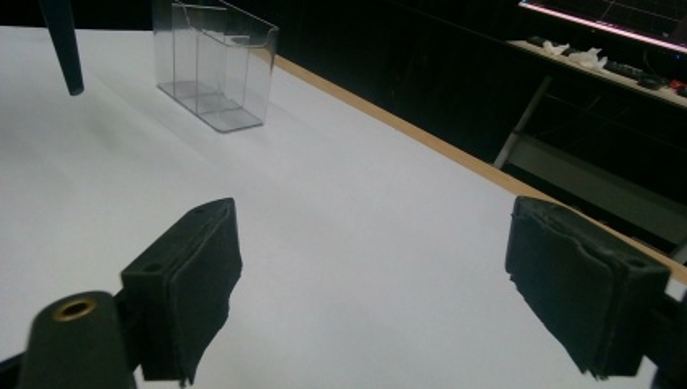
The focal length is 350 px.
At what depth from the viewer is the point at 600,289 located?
6.6 centimetres

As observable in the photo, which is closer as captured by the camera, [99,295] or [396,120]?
[99,295]

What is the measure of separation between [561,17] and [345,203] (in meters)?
1.506

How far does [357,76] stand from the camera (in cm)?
165.5

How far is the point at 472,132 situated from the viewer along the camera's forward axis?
1.713 metres

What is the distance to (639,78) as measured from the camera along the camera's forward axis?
3.533 feet

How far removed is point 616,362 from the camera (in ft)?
0.218

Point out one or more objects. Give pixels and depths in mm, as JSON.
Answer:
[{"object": "box", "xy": [213, 68], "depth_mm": 318}]

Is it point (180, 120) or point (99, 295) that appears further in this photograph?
point (180, 120)

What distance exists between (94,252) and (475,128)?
172.5 cm

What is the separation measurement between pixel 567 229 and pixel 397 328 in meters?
0.159

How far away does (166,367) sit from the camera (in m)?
0.065

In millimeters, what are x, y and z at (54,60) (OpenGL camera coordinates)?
(-314, 145, -381)

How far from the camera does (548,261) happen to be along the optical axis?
8.0 cm

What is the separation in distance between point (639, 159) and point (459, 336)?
5.271 feet

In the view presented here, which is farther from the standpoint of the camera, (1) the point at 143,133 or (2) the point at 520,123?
(2) the point at 520,123

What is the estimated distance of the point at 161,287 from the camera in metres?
0.061

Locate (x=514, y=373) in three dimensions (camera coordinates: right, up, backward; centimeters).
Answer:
(10.3, -10.8, -21.0)
